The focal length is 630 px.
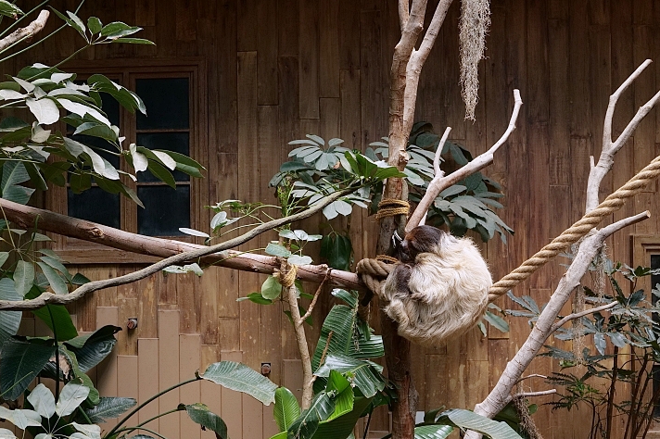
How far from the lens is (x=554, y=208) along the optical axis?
3.29m

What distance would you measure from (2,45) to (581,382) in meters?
2.66

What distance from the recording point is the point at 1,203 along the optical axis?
1.81 metres

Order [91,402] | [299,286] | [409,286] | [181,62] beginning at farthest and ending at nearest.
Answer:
[181,62]
[299,286]
[91,402]
[409,286]

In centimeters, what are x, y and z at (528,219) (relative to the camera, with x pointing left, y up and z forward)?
(-101, 0, 328)

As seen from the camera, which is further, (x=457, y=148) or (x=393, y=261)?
(x=457, y=148)

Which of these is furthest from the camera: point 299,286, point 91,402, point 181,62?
point 181,62

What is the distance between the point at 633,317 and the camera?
277 cm

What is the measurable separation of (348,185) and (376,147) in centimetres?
114

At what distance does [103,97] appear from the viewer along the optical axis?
338 cm

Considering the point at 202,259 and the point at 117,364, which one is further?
the point at 117,364

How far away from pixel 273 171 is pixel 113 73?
39.4 inches

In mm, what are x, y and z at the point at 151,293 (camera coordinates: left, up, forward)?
(934, -385, 3219)

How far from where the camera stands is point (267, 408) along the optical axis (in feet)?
10.2

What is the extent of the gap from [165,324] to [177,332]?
7 cm

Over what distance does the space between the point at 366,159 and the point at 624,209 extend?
2103 millimetres

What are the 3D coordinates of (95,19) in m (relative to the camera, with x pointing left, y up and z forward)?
(0.61, 0.52, 1.63)

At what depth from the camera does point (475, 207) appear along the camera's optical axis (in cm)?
287

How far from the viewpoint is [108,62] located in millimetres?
3288

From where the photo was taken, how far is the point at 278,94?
3.32 m

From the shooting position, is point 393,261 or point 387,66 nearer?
point 393,261

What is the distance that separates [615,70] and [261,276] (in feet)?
6.91

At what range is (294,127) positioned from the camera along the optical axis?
10.8ft
